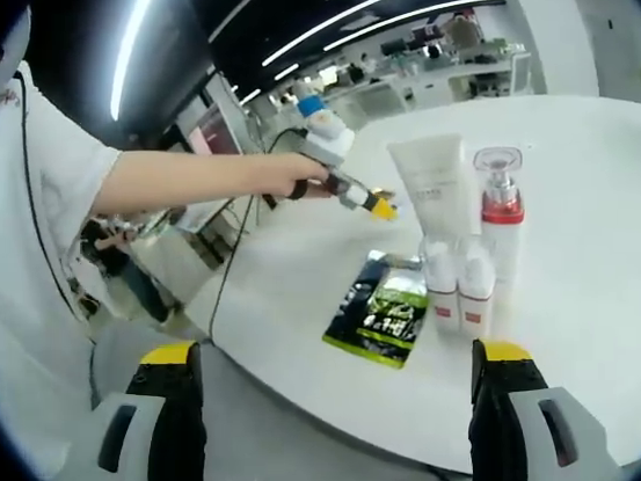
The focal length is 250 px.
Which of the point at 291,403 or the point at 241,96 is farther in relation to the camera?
the point at 241,96

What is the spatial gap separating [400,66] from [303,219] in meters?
4.755

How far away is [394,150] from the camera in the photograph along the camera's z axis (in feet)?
0.595

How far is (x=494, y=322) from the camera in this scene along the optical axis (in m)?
0.200

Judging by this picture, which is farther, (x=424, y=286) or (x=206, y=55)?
(x=206, y=55)

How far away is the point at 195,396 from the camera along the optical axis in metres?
0.071

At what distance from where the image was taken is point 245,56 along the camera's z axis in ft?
11.731

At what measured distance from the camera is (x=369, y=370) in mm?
239

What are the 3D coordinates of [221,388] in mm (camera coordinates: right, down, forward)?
(-154, 226, 305)

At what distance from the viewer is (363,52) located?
3.884 metres

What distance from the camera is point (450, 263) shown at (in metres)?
0.163

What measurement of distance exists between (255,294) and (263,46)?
16.281ft

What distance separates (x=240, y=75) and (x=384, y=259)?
5470 mm

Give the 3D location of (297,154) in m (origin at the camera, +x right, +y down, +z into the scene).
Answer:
(-0.035, -0.125, 0.343)

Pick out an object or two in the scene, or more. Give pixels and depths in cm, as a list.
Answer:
- dark sachet [380, 305]: 29.6 cm

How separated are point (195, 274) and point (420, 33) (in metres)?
5.185

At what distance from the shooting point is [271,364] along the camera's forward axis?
30.6 centimetres

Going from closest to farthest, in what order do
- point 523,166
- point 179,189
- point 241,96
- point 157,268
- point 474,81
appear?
point 179,189 < point 523,166 < point 157,268 < point 474,81 < point 241,96
